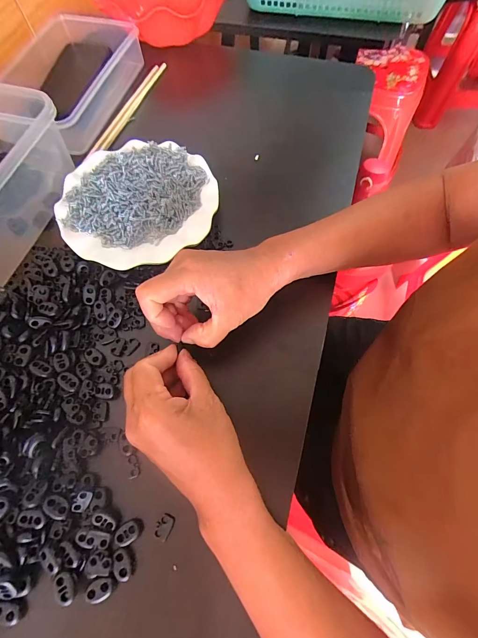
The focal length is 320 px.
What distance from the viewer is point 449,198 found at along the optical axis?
0.305 metres

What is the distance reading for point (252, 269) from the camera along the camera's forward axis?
0.269 m

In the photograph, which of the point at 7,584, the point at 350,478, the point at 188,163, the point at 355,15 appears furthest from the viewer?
the point at 355,15

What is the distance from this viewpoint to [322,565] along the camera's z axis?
49.4 centimetres

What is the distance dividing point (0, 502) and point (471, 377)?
35.9cm

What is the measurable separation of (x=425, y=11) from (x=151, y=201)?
1.847ft

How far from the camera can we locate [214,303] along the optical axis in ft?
0.874

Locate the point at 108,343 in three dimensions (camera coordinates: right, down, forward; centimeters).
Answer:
(-13.4, 2.5, 33.0)

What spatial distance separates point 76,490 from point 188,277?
7.90 inches

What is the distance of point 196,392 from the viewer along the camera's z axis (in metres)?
0.254

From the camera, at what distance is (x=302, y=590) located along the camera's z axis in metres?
0.203

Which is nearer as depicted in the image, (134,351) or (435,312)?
(435,312)

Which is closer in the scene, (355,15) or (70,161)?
(70,161)

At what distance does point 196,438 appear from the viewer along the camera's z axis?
0.228 meters

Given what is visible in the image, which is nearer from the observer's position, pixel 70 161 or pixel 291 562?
pixel 291 562

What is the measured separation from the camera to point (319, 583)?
21.8 centimetres

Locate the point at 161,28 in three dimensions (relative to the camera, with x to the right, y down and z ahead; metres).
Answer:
(-0.122, -0.457, 0.508)

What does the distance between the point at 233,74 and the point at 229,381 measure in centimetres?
51.0

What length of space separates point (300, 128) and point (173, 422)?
1.445ft

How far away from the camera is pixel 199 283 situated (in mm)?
256

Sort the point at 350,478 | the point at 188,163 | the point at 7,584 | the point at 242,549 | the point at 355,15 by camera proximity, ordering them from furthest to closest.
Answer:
the point at 355,15
the point at 188,163
the point at 350,478
the point at 7,584
the point at 242,549

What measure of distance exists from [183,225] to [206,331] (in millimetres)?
165

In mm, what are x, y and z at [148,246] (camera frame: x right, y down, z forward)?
(-104, -83, 371)
